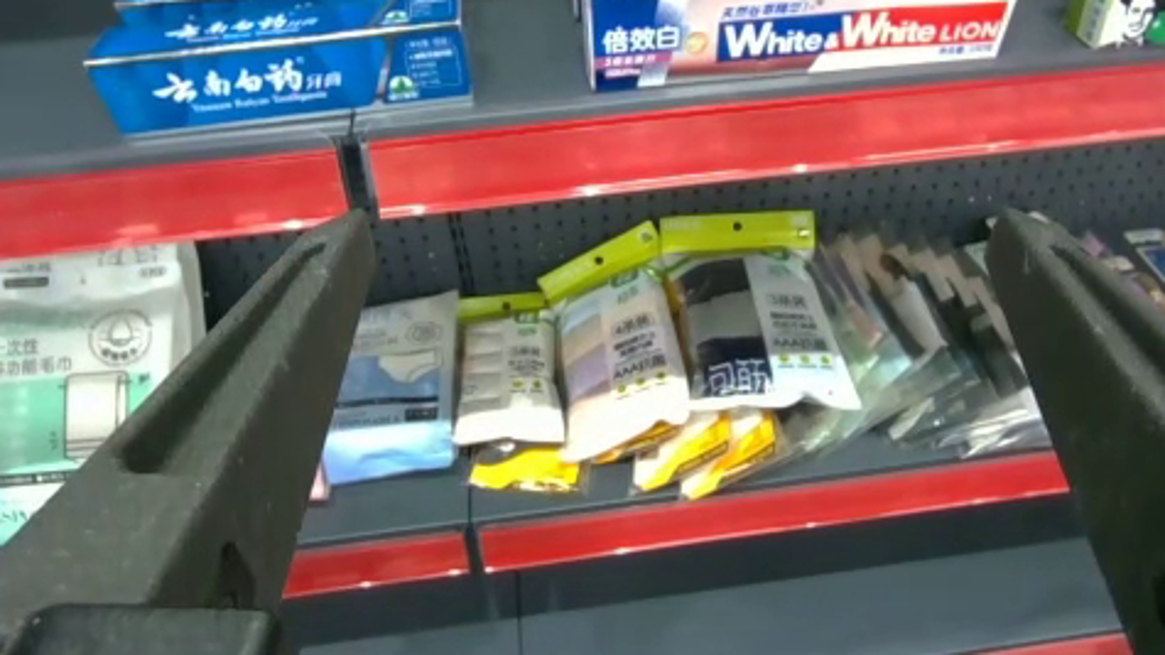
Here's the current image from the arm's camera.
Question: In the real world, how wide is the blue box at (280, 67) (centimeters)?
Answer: 5.0 centimeters

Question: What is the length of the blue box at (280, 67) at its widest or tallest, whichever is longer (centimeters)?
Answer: 17.8 centimeters

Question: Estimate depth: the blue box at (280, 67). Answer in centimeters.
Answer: 40.1 centimeters

